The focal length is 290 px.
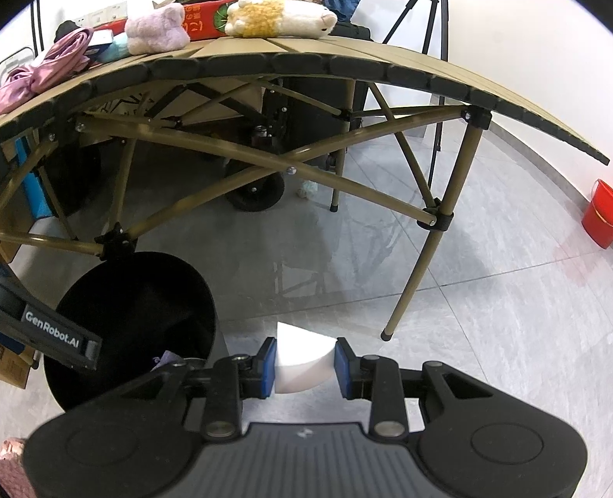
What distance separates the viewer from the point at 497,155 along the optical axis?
58.57 inches

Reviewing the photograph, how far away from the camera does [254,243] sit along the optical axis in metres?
0.730

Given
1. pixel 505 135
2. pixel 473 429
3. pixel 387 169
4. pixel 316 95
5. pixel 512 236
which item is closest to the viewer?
pixel 473 429

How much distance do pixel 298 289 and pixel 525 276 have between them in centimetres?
72.2

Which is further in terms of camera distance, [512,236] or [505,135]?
[505,135]

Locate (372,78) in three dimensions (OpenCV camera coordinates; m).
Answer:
(0.035, -0.093, 0.134)

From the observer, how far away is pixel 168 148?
44.57 inches

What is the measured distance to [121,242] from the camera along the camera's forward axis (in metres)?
0.270

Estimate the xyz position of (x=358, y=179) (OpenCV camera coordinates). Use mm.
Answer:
(185, -251, 999)

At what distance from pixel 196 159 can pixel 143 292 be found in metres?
0.844

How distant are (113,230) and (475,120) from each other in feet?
1.349

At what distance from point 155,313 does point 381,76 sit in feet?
1.347

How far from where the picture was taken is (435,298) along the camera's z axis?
0.641 metres

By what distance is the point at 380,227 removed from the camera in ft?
2.670

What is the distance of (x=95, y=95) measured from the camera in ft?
0.345

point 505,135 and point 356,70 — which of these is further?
point 505,135

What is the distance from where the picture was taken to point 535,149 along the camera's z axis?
5.042 feet

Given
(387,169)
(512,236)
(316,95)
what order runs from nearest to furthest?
1. (316,95)
2. (512,236)
3. (387,169)

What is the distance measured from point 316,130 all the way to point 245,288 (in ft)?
1.809

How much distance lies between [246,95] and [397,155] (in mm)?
772

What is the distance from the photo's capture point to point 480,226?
880 millimetres

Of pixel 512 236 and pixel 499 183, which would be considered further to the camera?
pixel 499 183

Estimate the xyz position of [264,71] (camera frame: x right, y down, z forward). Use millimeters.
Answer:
(-21, -89, 123)
